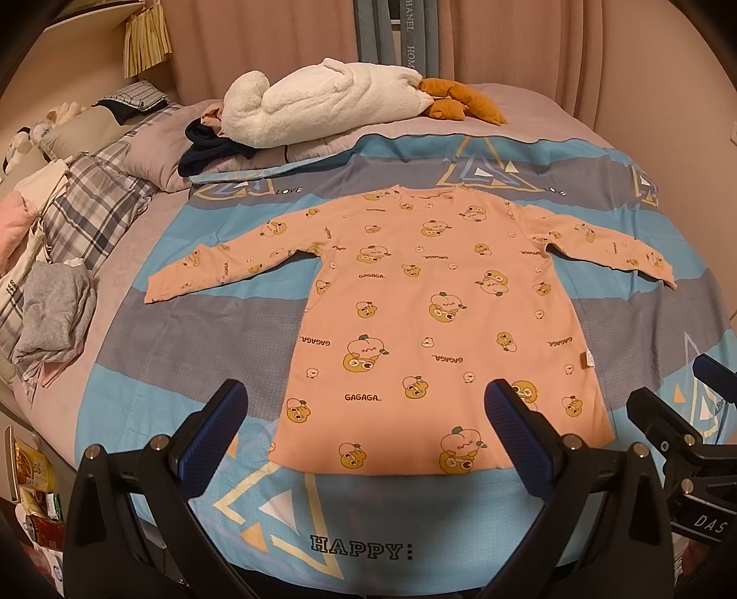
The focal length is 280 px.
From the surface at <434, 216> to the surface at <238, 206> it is sixteen inches.
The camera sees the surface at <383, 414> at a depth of ten inches.
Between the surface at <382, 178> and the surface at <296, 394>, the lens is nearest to the surface at <296, 394>.
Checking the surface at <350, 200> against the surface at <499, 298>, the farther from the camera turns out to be the surface at <350, 200>.
